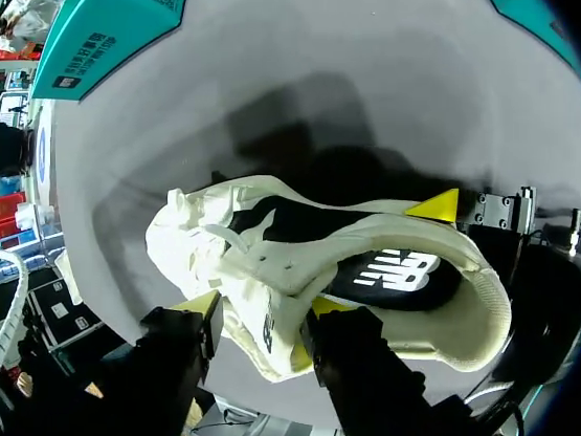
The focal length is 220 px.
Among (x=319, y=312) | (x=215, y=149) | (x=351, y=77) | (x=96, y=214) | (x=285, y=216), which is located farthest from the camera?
(x=96, y=214)

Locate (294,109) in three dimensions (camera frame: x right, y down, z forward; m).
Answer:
(0.005, -0.091, 0.171)

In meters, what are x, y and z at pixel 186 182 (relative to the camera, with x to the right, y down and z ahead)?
(-0.111, -0.038, 0.219)

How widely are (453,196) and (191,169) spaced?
0.23m

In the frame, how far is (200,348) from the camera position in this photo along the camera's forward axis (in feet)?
0.23

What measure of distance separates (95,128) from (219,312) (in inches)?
16.52

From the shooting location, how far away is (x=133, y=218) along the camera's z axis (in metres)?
0.26

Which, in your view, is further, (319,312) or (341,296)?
(341,296)

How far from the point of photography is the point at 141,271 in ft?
0.93

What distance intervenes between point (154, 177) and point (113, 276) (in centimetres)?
26.7

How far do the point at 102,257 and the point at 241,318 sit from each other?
1.406ft

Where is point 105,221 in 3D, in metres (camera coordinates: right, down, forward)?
(-0.334, 0.009, 0.299)

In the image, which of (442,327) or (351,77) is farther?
(351,77)

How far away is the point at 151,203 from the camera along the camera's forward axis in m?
0.24

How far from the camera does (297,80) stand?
164mm

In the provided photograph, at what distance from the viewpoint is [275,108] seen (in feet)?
0.57

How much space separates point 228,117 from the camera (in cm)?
18.9

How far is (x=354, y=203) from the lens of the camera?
0.17 metres

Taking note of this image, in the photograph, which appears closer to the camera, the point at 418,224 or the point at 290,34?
the point at 418,224

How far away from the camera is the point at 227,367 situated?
0.27 metres

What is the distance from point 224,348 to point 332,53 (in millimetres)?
364

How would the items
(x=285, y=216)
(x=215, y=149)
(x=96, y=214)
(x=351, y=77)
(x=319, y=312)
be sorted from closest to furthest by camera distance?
(x=319, y=312)
(x=285, y=216)
(x=351, y=77)
(x=215, y=149)
(x=96, y=214)

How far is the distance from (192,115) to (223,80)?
5.1 centimetres
